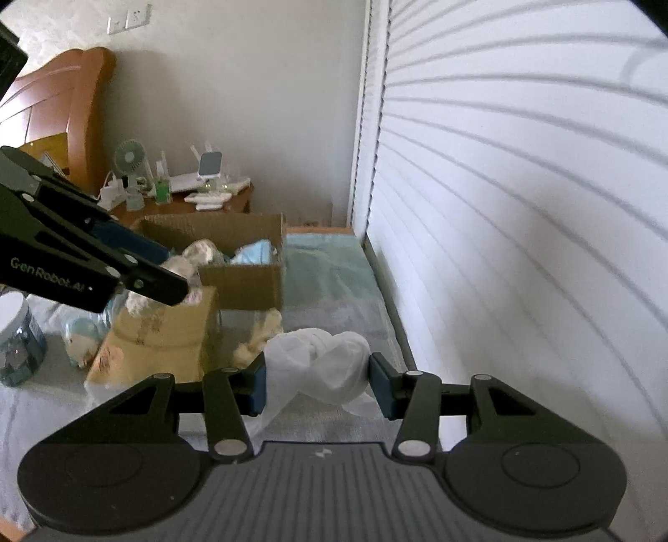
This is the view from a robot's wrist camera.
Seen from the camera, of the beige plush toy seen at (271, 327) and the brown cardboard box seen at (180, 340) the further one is the beige plush toy.
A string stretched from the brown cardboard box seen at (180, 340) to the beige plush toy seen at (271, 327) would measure 9.1 cm.
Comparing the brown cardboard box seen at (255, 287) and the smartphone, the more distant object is the smartphone.
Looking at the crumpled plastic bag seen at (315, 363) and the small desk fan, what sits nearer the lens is the crumpled plastic bag.
